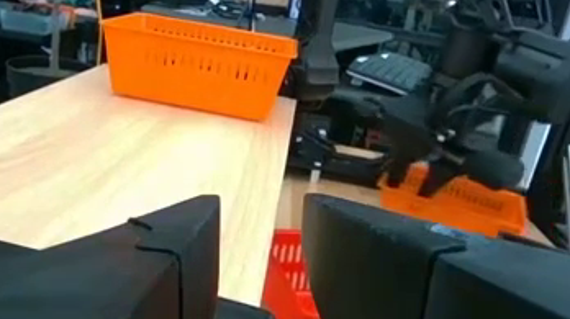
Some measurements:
Prompt: What's the camera's distance to the spot at [520, 213]?
Response: Depth: 55.9 centimetres.

Prompt: Along the viewing direction, how far away is the spot at [243, 72]?
Response: The depth is 41.1 centimetres.

Prompt: So how far away from us is the spot at [244, 187] in this picture?
Response: Looks like 29.3 centimetres.

Prompt: What depth does the camera see the spot at [397, 277] at?
Response: Roughly 7.2 centimetres from the viewpoint.

Prompt: Which one's nearer, the spot at [375, 308] or the spot at [323, 22]?
Response: That's the spot at [375, 308].

Prompt: Taking depth into account, what's the distance between the spot at [243, 72] and the spot at [397, 277]?
Response: The distance is about 35.2 centimetres.

Prompt: How far is it from the spot at [323, 22] over to the spot at [372, 231]?
Response: About 60.4 centimetres, straight-line.

Prompt: How distant is the spot at [375, 308] from the spot at [520, 213]?
Response: Straight line: 52.9 centimetres.

